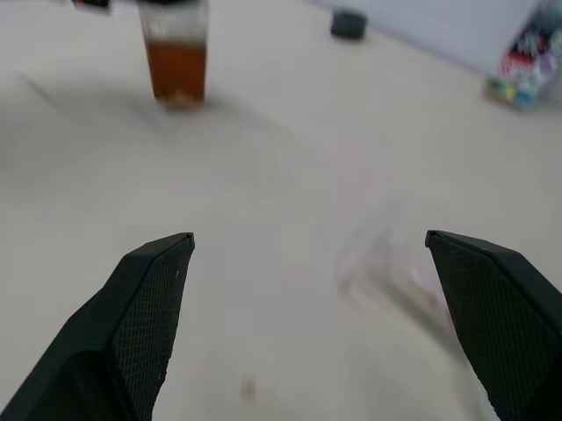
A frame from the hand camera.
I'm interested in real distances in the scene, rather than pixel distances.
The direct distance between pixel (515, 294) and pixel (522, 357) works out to 1.1 cm.
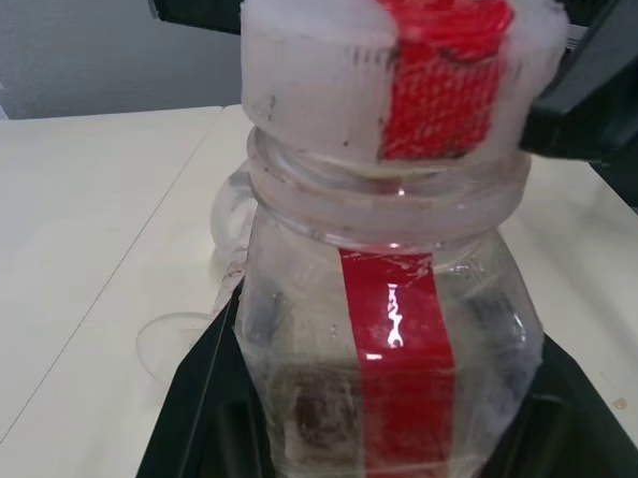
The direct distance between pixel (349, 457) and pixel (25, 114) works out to 88.7 cm.
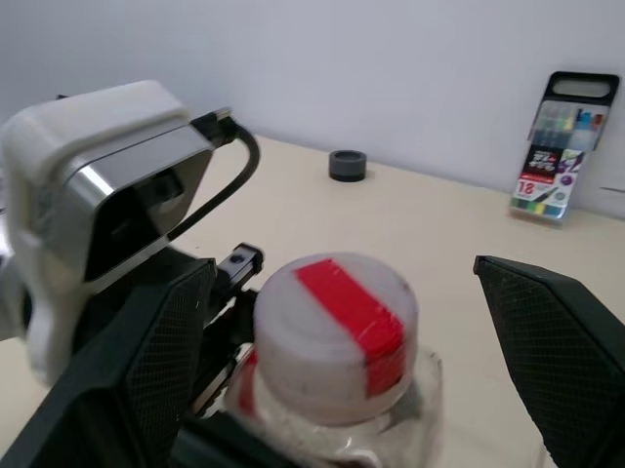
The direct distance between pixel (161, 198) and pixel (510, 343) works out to 10.8 cm.
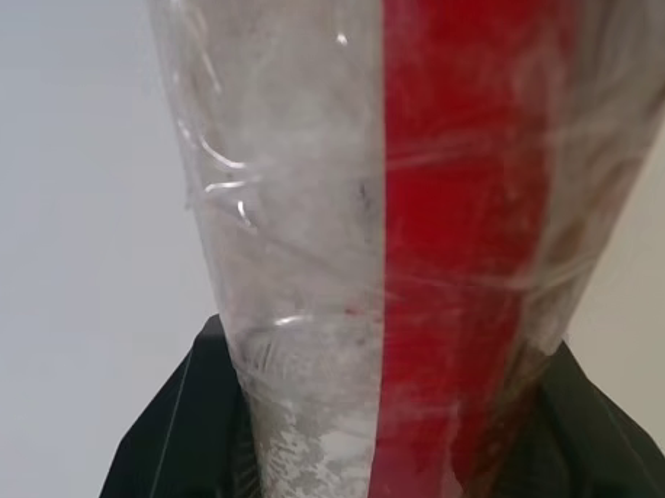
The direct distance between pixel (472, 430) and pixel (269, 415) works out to 2.4 cm.
